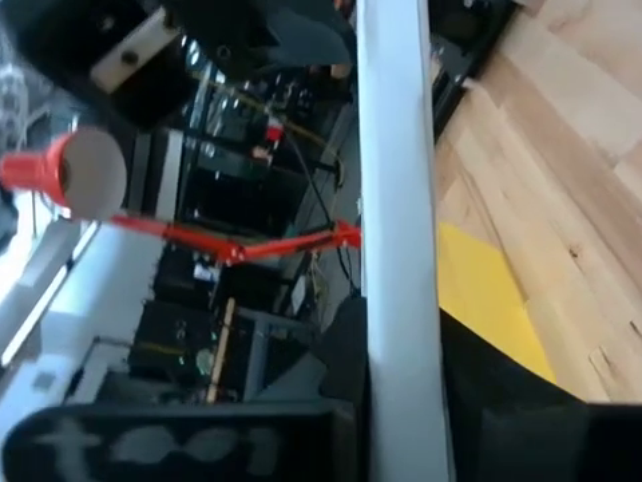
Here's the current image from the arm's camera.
[request] Estimate the camera's range to point (376, 342).
[A] 0.04m [B] 0.12m [C] 0.07m [D] 0.03m
[reply] [C] 0.07m
[request] Which of point (446, 356) and point (293, 332) is at the front, depth-wise?
[A] point (293, 332) [B] point (446, 356)
[reply] [B] point (446, 356)
[request] What's the distance from my viewpoint to point (240, 129)?
[A] 6.31m [B] 4.43m
[reply] [B] 4.43m
[request] How much extra depth does point (170, 277) have over point (387, 370)?
[A] 2.25m [B] 4.08m
[reply] [B] 4.08m
[request] Estimate how far from the lens point (241, 387) is.
[A] 10.79m [B] 19.09m [C] 3.44m [D] 6.09m
[reply] [C] 3.44m
